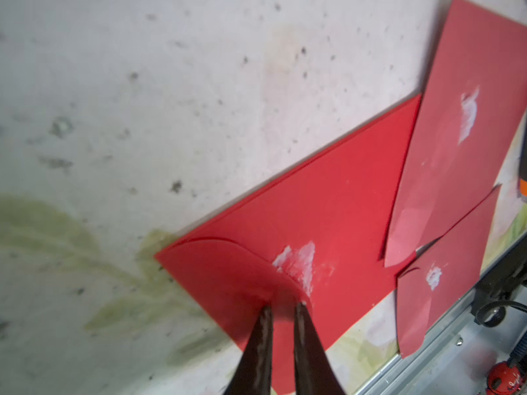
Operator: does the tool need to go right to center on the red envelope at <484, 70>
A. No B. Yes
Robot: B
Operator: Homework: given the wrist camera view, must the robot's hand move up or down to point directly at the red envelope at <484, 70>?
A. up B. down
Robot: A
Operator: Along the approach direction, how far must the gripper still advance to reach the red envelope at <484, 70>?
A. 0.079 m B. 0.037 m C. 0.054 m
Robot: C
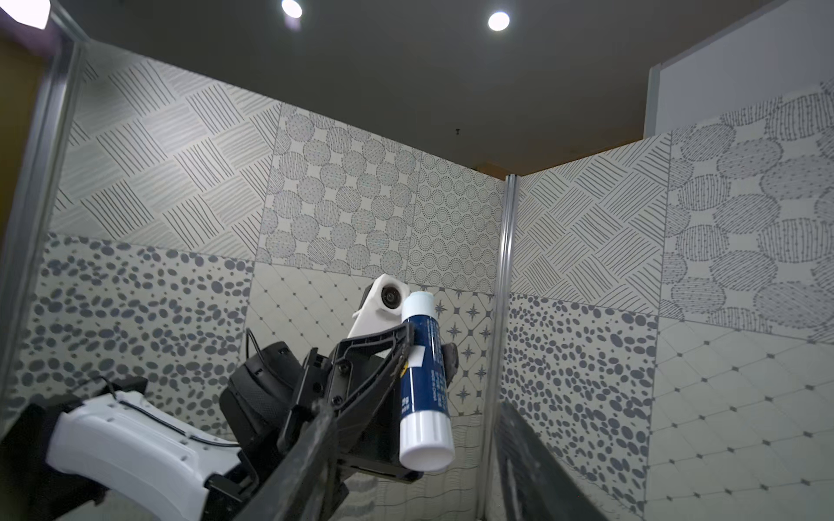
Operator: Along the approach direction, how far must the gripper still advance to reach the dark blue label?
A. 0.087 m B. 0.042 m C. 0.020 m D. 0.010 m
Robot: B
